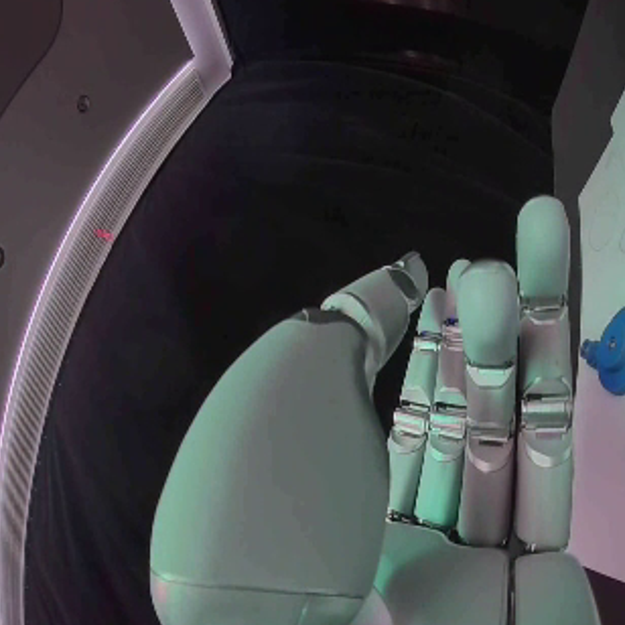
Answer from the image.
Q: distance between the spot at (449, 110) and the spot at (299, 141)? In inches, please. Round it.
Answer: It's about 21 in.
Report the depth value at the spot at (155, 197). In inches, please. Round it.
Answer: It's roughly 45 in from the lens.
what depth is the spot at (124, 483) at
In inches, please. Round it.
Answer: Around 29 in.
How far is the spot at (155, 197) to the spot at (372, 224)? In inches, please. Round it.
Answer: Around 39 in.
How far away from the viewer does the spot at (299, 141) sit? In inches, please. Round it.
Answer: The depth is 38 in.
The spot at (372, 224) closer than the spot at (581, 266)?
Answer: no
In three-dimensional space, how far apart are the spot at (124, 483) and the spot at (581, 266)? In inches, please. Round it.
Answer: About 46 in.
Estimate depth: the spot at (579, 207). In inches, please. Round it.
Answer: Close to 10 in.
